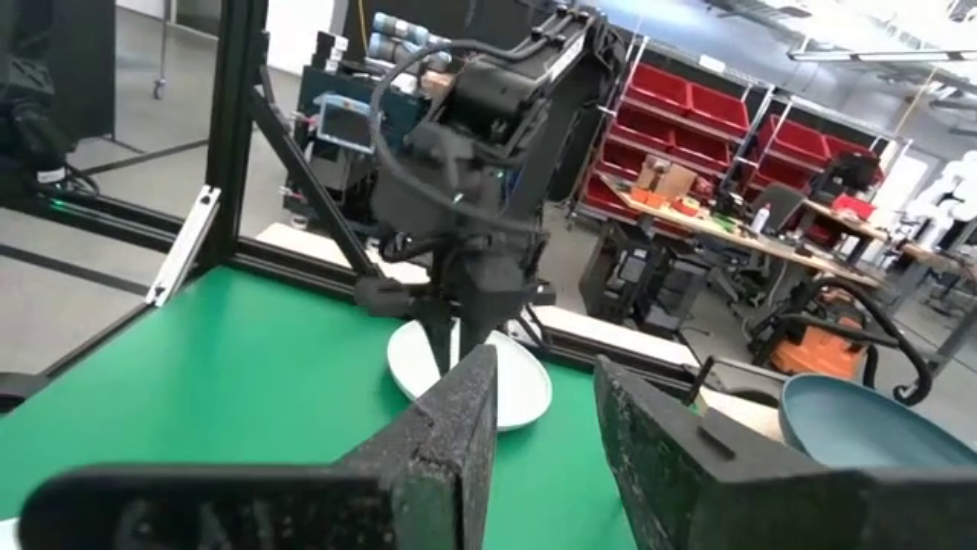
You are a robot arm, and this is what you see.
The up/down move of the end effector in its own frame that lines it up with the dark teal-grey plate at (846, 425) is 0.205 m down.
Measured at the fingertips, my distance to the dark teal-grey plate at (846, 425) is 0.430 m.
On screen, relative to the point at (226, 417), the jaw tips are higher.
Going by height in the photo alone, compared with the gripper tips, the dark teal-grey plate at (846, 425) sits lower.
